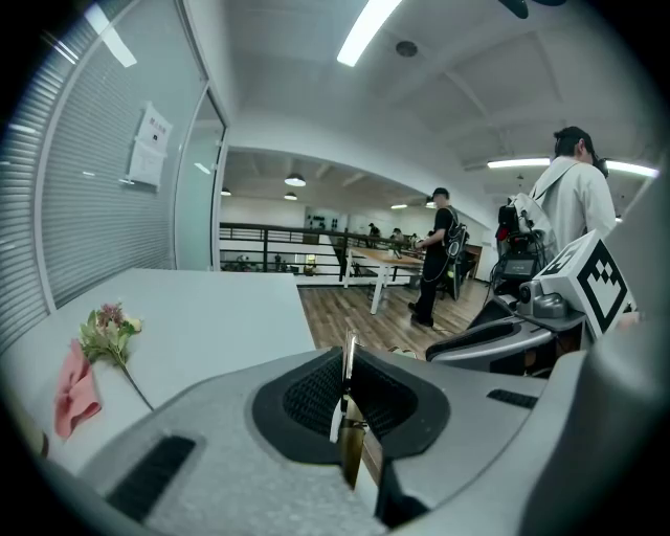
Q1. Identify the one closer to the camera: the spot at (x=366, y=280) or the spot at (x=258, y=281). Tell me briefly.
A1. Going with the spot at (x=258, y=281).

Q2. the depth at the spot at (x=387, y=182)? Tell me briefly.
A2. Roughly 9.2 ft from the viewpoint.

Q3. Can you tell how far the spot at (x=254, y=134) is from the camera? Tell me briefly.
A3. Maybe 5.7 ft.

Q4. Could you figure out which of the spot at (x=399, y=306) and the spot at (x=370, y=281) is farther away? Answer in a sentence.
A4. I think the spot at (x=370, y=281).

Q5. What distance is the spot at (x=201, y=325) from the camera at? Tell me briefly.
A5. 1.1 ft.

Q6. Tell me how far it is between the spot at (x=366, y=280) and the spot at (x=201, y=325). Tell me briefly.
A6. roughly 10.1 ft

